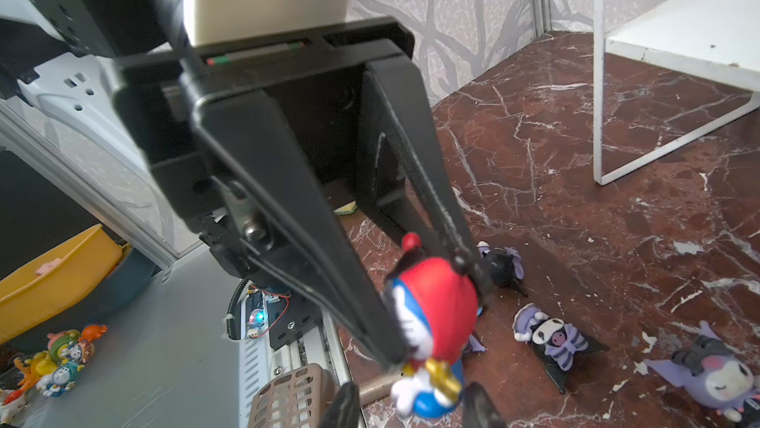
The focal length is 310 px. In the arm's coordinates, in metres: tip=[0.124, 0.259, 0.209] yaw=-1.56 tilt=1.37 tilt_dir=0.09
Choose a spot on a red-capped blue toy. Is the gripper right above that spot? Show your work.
Red-capped blue toy: at (429, 292)
Spot straight below the gripper: (403, 396)
Gap right in the image ≈ 0.018 m
Gap up in the image ≈ 0.012 m
Image right, in the arm's axes = (cos(yaw), sin(yaw)) = (cos(-1.56), sin(-1.56)) = (0.011, -1.000)
Image up, in the arm's axes = (-sin(yaw), cos(yaw)) = (1.000, 0.011)
Move = gap right × image right + gap up × image up = 0.018 × (0.011, -1.000) + 0.012 × (1.000, 0.011) = (0.012, -0.018) m
New position = tip + move = (0.124, 0.259) + (0.012, -0.018) = (0.136, 0.241) m
Distance to move = √(0.012² + (-0.018)²) = 0.022 m
Lined up (within 0.02 m)? 0.022 ≥ 0.02, so no
